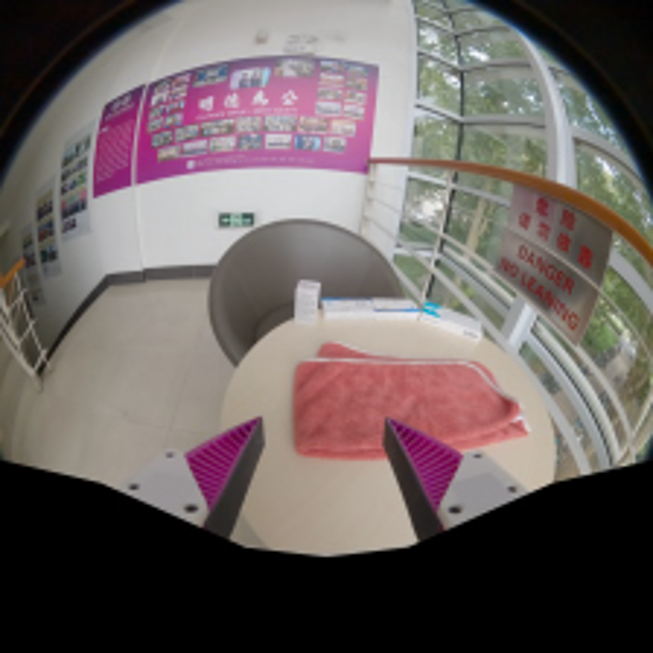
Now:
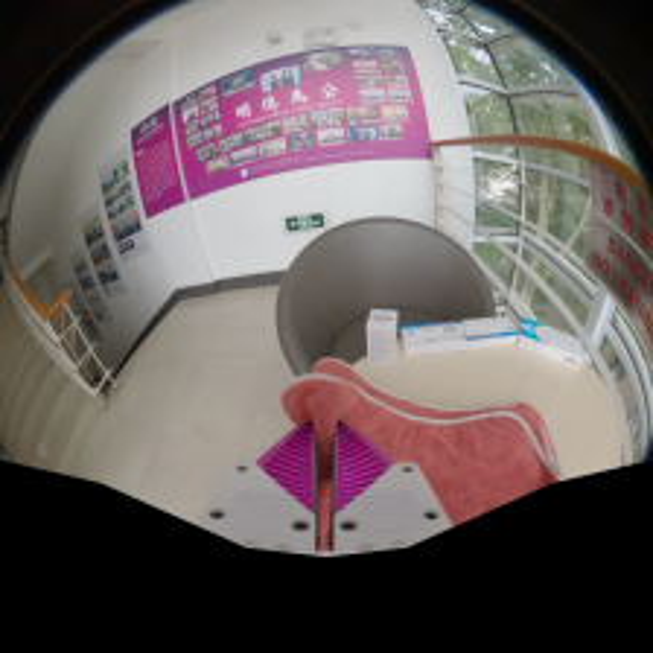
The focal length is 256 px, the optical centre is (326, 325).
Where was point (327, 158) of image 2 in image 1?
[270, 161]
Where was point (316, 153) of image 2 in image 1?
[261, 154]
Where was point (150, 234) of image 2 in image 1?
[92, 215]
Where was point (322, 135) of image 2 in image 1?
[270, 139]
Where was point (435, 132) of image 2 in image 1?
[376, 150]
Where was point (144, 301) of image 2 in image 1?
[76, 284]
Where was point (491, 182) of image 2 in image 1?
[424, 202]
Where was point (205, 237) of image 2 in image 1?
[141, 224]
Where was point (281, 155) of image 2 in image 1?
[228, 153]
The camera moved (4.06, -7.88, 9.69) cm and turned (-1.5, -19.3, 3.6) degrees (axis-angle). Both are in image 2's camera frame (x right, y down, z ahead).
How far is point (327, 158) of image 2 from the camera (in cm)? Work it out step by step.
Same point in image 1: (270, 161)
Lens distortion: too large to triangulate
Depth by eye ≈ 171.7 cm
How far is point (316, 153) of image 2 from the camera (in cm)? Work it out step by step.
Same point in image 1: (261, 154)
Lens distortion: too large to triangulate
Depth by eye ≈ 169.3 cm
